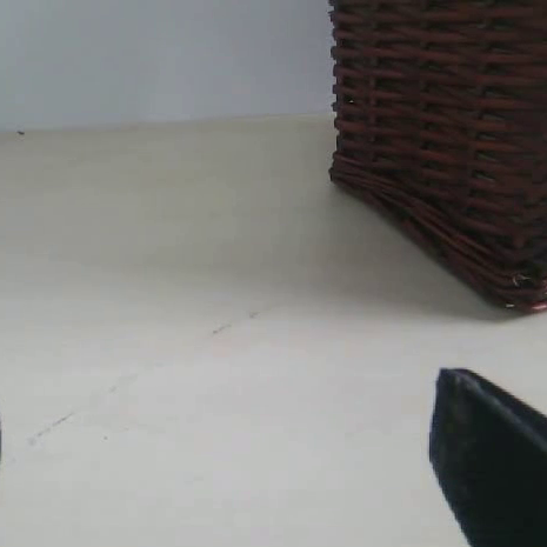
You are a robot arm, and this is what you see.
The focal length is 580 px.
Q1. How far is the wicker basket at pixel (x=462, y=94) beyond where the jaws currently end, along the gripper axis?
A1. 11.4 inches

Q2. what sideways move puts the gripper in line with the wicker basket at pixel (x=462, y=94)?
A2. 6.4 inches right

